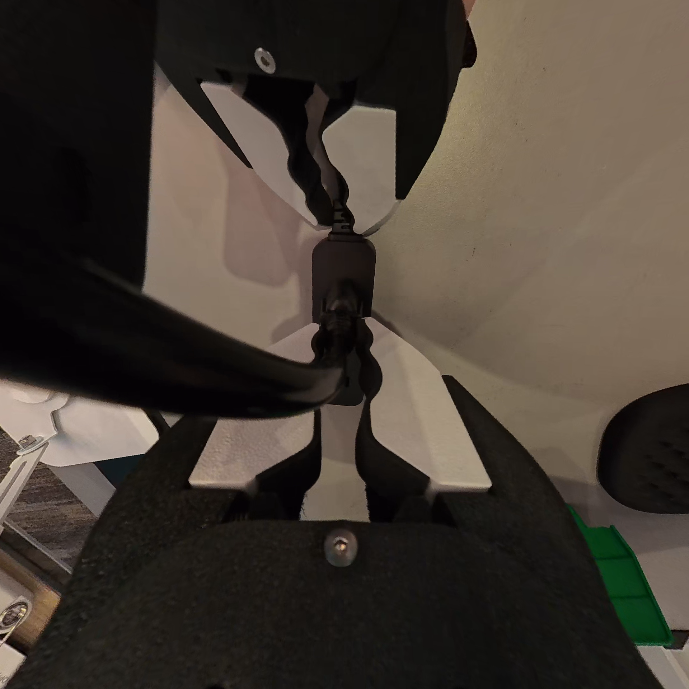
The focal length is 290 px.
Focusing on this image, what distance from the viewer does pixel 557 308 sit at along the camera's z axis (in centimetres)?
19.6

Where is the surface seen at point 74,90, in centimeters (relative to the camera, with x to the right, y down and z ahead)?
(-2.8, -2.7, 3.0)

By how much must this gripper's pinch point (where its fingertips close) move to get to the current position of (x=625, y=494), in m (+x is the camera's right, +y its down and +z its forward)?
(0.235, 0.133, 0.097)

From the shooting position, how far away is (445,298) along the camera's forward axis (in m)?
0.200

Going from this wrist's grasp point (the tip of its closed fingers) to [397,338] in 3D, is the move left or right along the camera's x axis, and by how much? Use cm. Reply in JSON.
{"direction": "right", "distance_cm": 2.2}

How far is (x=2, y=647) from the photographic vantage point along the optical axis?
0.158 m

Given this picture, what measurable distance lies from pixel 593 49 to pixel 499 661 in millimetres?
232

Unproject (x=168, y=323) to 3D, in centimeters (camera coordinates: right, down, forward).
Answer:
(-2.2, -0.3, 3.6)

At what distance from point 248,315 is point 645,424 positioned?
1.004 feet

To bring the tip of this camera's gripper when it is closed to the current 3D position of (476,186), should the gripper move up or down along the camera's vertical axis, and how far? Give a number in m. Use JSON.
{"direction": "up", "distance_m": 0.084}

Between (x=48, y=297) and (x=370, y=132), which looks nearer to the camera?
(x=48, y=297)

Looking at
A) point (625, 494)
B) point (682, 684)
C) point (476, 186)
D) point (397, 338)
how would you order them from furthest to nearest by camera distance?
1. point (682, 684)
2. point (625, 494)
3. point (476, 186)
4. point (397, 338)

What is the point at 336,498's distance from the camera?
1.000 feet

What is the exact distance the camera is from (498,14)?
0.448 feet

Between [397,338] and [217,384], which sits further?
[397,338]

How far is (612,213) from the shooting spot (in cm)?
16.9

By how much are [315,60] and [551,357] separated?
0.227 m

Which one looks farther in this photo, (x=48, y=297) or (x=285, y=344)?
(x=285, y=344)

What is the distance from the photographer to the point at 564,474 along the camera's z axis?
0.262 metres

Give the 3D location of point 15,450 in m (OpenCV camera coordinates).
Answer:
(-1.712, 0.550, 1.503)

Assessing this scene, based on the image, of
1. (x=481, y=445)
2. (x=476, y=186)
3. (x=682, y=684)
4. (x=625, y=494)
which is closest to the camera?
(x=481, y=445)

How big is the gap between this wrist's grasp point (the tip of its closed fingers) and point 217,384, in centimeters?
10.6

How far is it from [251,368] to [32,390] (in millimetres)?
344

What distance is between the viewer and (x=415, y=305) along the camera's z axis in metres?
0.204

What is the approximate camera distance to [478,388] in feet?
0.754

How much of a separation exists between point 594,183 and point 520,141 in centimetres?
5.0

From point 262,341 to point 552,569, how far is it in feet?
0.685
